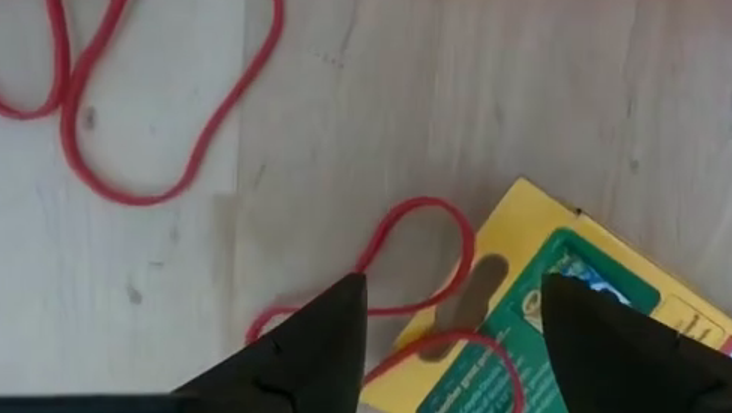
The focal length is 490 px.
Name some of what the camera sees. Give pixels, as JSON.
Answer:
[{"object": "yellow-and-green crayon box", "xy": [536, 361]}, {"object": "thin red rubber band", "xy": [426, 254]}]

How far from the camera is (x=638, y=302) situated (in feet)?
0.391

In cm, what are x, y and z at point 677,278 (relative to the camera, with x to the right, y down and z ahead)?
(8.2, 1.9, 12.1)

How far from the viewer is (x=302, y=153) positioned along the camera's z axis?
0.122 m

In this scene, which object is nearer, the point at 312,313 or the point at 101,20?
the point at 312,313

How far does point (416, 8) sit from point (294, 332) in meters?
0.079

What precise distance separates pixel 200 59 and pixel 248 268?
53mm

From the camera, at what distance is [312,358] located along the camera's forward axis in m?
0.069

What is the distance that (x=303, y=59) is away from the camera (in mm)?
117

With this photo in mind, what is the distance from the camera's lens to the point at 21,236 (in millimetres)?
132

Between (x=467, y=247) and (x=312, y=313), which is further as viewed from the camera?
(x=467, y=247)

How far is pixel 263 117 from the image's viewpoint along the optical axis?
121 mm

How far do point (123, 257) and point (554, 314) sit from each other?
108 millimetres

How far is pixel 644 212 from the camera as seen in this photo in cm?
12.0

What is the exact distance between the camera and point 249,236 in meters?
0.128

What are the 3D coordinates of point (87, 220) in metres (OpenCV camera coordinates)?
(-0.071, 0.003, 0.130)
